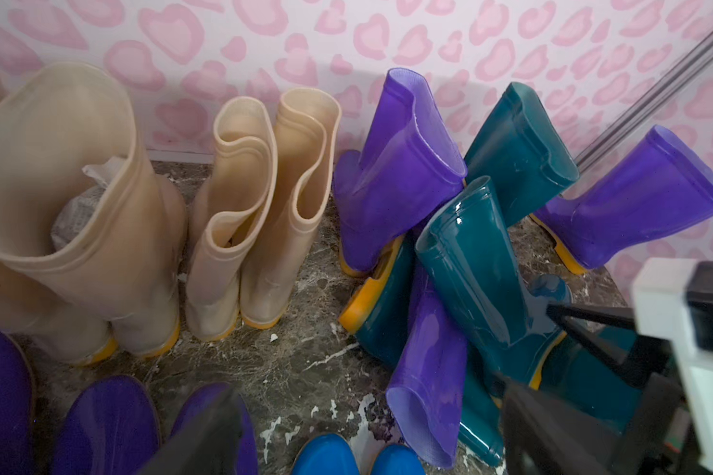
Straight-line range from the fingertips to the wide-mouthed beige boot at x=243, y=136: 0.24 m.
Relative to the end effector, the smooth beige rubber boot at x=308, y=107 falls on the left.
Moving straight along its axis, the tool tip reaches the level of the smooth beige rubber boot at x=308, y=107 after 0.26 m.
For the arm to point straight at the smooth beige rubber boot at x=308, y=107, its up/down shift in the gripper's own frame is 0.04 m up.
